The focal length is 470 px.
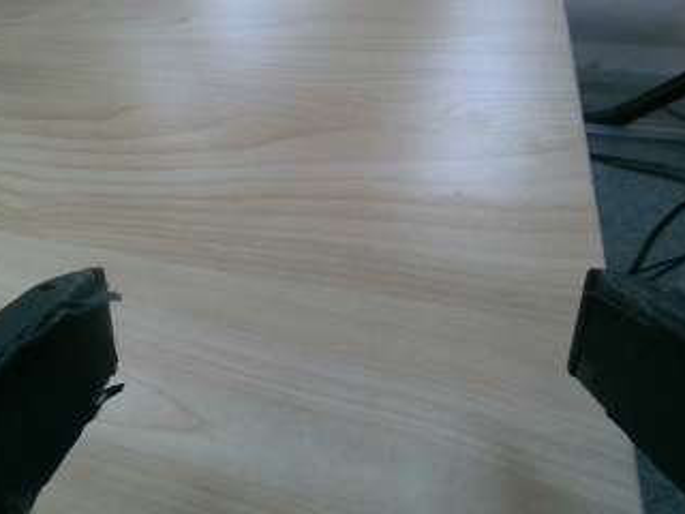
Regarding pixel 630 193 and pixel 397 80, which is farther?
pixel 630 193

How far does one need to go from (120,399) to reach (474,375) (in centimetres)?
9.4

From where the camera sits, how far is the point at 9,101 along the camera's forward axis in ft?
0.730

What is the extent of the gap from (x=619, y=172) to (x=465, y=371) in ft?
3.969

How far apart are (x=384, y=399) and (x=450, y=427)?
0.017 meters

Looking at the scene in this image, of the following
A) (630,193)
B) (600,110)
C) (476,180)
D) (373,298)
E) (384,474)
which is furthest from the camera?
(600,110)

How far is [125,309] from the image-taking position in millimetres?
139

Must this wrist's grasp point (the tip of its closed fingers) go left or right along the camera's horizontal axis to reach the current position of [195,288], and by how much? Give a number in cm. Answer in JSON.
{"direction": "left", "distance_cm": 4.6}

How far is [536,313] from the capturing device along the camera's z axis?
0.136m

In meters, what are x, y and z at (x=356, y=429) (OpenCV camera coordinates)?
(0.003, 0.043, 0.116)

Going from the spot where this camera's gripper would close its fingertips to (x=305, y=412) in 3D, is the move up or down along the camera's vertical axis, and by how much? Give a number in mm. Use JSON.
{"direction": "down", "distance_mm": 33}

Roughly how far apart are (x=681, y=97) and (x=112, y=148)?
145.6 centimetres

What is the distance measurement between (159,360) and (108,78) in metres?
0.177

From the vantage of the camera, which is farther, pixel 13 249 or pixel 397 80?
pixel 397 80

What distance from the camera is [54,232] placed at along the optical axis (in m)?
0.162

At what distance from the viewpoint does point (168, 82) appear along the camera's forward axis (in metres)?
0.227

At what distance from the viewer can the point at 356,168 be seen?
180 millimetres

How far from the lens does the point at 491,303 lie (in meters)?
0.139

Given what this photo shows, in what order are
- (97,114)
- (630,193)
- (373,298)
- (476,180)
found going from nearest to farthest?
(373,298)
(476,180)
(97,114)
(630,193)

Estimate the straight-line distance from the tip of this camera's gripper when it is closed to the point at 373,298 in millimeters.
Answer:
30

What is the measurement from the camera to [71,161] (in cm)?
18.8

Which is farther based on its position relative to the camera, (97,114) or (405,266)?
(97,114)

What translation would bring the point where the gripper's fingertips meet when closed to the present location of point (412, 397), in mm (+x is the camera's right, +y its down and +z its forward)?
(18, 29, 8)

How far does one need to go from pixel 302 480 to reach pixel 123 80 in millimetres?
216

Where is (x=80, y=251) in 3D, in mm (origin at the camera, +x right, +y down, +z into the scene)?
(-92, -2, 155)

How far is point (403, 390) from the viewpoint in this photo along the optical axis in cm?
12.2

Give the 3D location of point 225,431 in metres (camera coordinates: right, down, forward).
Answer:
(-0.030, 0.044, 0.115)
